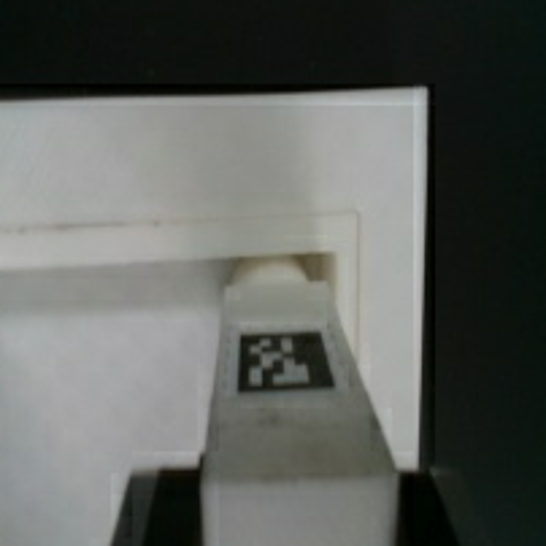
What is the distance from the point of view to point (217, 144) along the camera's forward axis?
128mm

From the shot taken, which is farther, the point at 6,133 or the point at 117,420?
the point at 117,420

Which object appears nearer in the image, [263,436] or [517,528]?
[263,436]

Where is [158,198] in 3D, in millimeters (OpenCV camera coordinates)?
(-35, -13, 129)

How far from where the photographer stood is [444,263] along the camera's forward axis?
0.550 ft

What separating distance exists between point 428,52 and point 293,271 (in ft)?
0.228

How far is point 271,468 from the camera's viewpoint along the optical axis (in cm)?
6.5

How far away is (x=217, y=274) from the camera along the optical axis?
0.160 m

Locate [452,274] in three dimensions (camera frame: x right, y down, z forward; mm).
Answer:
(70, 0, 168)

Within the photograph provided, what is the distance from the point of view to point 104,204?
0.420ft

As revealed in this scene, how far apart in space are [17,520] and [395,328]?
148mm

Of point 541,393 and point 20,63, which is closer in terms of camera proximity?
point 20,63

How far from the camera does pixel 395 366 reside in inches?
5.57

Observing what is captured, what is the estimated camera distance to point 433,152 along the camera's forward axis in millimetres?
162

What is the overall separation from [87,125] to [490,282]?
5.88 inches

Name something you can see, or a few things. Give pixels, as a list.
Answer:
- leg [290,382]

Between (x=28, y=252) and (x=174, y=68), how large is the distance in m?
0.058

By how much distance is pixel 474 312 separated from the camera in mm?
171
